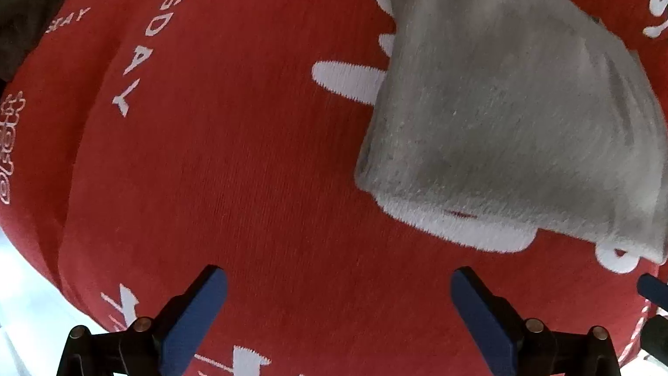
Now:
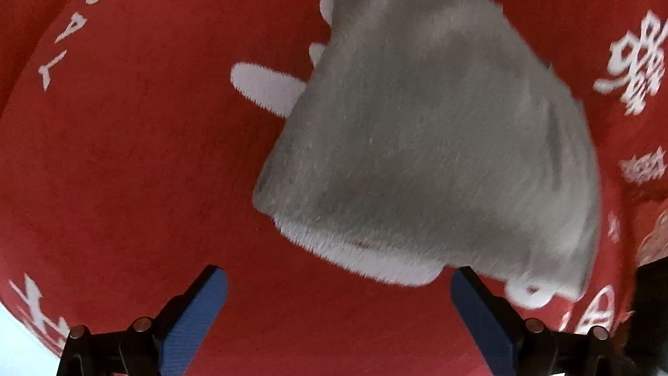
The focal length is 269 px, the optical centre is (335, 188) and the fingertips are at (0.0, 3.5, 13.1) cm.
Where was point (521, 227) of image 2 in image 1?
[602, 186]
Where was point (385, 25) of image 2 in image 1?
[441, 7]
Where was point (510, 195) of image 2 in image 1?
[588, 154]
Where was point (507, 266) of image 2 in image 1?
[594, 226]
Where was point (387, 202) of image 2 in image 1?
[477, 171]
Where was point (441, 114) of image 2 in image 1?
[510, 83]
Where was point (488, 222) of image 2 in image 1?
[572, 183]
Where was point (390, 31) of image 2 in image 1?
[448, 11]
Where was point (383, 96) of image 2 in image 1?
[455, 72]
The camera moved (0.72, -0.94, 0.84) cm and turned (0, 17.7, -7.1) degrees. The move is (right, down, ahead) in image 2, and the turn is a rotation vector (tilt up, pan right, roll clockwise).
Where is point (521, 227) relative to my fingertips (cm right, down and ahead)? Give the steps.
Match in image 1: (602, 186)
Lens distortion: too large to triangulate
Depth by eye ≈ 17.8 cm
Right of the camera ≈ 15.0 cm
Down from the camera ≈ 3.1 cm
Offset = (right, down, depth) - fingertips = (15.0, 3.1, 17.8) - (0.0, 3.5, 13.1) = (15.0, -0.4, 4.7) cm
Would closing now pinch that exact spot? no
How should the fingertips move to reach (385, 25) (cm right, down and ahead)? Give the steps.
Match in image 1: (441, 7)
Lens distortion: too large to triangulate
Depth by eye ≈ 15.1 cm
Right of the camera ≈ 3.2 cm
Down from the camera ≈ -10.7 cm
Offset = (right, down, depth) - fingertips = (3.2, -10.7, 15.1) - (0.0, 3.5, 13.1) = (3.2, -14.2, 2.0) cm
Would closing now pinch that exact spot? no
